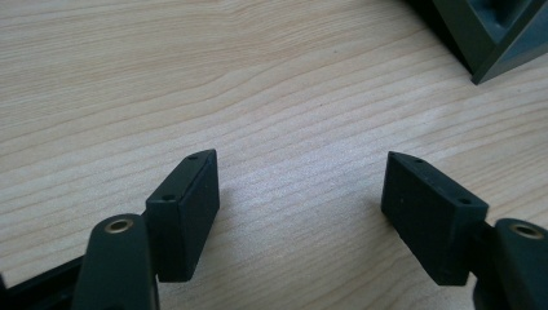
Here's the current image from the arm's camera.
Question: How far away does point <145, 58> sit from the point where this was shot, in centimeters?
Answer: ~14.6 cm.

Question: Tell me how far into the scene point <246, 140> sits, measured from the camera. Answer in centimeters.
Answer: ~12.3 cm.

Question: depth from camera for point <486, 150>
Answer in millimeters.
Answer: ~122 mm.

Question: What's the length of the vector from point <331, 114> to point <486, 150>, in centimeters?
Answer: ~6.9 cm.

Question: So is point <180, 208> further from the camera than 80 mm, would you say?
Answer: No.

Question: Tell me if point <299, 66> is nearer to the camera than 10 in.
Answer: Yes.

